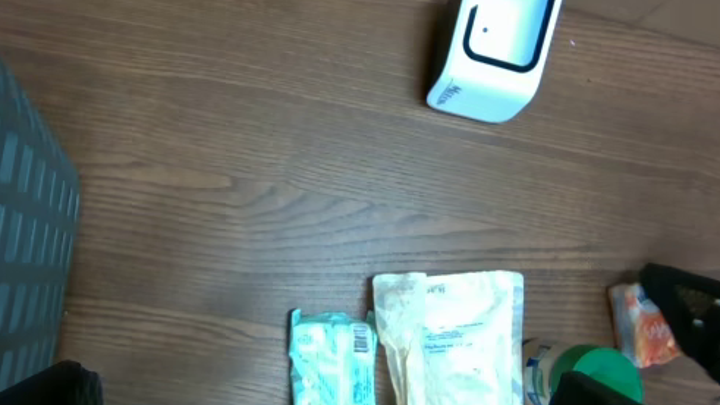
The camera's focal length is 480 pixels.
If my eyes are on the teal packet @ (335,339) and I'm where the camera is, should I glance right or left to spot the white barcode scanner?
right
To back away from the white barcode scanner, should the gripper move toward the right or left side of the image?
left
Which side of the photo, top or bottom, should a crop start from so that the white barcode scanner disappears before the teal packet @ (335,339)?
top
